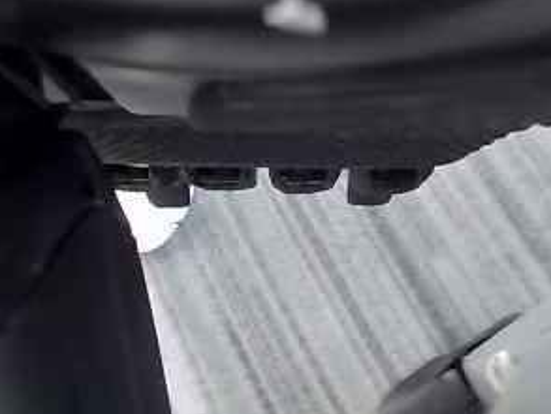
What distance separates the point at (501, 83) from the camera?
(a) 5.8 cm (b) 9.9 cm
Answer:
(a) 5.8 cm
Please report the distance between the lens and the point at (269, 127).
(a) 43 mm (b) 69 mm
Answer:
(b) 69 mm
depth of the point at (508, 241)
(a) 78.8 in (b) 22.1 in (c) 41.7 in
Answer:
(b) 22.1 in
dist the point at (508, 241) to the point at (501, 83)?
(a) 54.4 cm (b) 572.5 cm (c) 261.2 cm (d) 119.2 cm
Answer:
(a) 54.4 cm
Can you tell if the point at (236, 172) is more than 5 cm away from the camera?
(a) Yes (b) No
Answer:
(a) Yes
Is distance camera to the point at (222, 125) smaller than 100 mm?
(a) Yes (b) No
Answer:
(a) Yes
